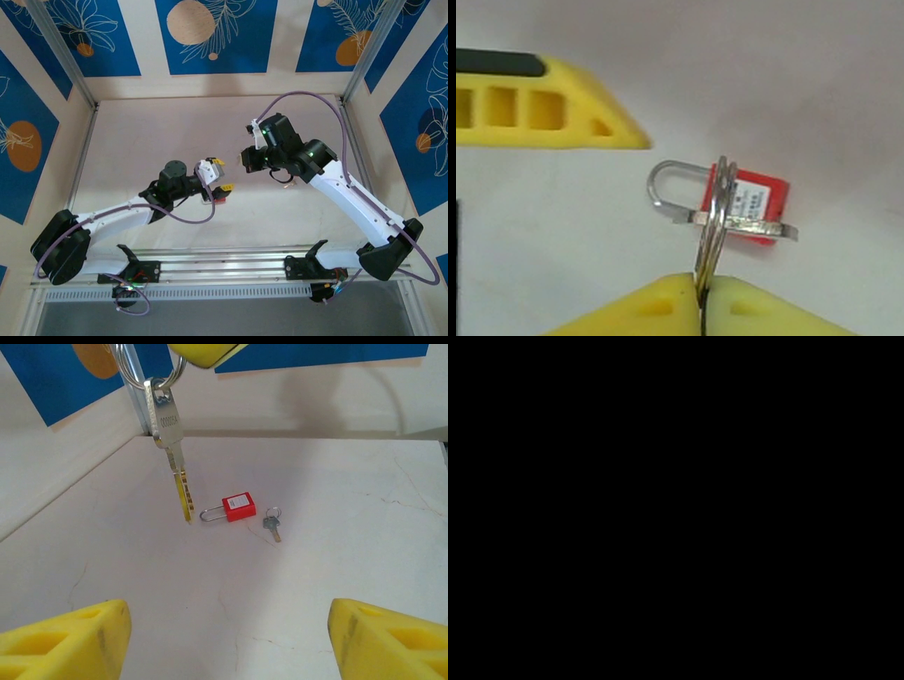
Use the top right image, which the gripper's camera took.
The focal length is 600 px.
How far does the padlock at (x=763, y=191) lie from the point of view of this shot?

Approximately 349 mm.

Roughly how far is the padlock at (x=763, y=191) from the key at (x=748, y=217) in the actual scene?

Approximately 18 mm.

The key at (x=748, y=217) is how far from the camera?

Approximately 355 mm.

